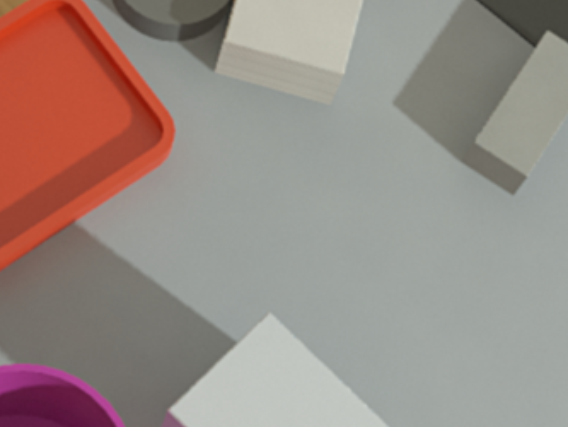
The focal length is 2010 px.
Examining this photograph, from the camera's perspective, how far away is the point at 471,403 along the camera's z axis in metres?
0.898

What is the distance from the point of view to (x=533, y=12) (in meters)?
0.965

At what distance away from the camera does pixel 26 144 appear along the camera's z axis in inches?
35.59

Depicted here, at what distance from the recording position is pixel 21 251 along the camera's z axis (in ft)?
2.893

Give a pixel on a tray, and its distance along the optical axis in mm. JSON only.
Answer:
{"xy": [16, 134], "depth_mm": 905}

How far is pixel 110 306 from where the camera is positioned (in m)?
0.888

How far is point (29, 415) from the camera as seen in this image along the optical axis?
862mm
